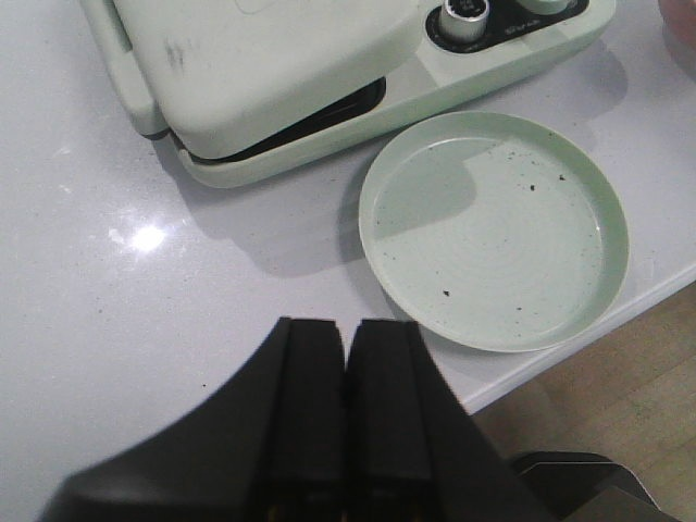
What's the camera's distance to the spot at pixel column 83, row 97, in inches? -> It's about 17.0 inches away.
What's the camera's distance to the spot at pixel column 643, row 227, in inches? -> It's about 15.6 inches away.
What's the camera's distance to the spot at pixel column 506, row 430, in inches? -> It's about 41.7 inches away.
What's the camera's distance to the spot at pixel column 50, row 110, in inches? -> It's about 16.7 inches away.
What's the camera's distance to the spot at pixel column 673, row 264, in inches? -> It's about 15.2 inches away.
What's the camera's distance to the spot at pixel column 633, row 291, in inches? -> It's about 14.7 inches away.
